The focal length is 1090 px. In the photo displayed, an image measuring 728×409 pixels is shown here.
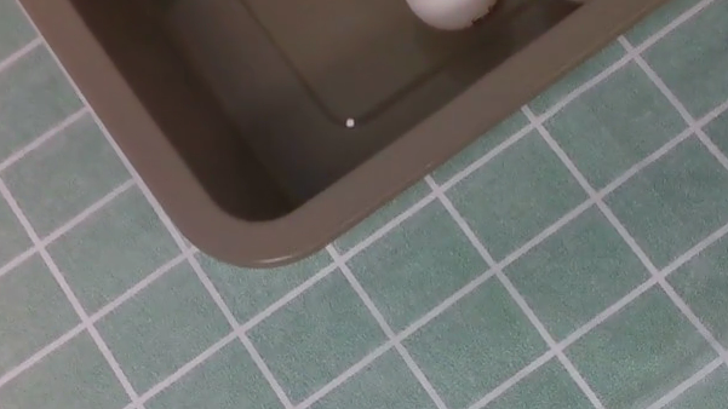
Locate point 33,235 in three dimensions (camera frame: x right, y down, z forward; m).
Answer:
(-0.134, 0.013, 0.457)

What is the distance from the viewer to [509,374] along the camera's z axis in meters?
0.404

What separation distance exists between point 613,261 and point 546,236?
0.027 m

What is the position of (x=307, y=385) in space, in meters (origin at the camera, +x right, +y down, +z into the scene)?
(-0.022, 0.069, 0.416)

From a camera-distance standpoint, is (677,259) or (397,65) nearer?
(677,259)

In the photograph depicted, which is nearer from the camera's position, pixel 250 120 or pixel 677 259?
pixel 677 259

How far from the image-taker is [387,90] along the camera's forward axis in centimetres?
45.1

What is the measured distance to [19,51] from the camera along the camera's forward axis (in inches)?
19.19

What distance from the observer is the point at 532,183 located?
0.427 meters

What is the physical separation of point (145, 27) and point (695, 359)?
0.846 ft

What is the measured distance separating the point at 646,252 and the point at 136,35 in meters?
0.211

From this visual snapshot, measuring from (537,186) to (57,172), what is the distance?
0.648 feet

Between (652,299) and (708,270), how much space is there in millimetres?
24

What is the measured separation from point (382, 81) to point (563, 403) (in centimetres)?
15.1

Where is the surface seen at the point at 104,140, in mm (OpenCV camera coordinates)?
(-107, -26, 466)

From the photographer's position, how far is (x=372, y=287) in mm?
425

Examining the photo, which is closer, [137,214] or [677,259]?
[677,259]

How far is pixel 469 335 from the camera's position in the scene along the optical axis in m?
0.412

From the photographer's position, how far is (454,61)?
1.477 ft

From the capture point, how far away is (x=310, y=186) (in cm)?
44.2

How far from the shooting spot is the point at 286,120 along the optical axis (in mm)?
453
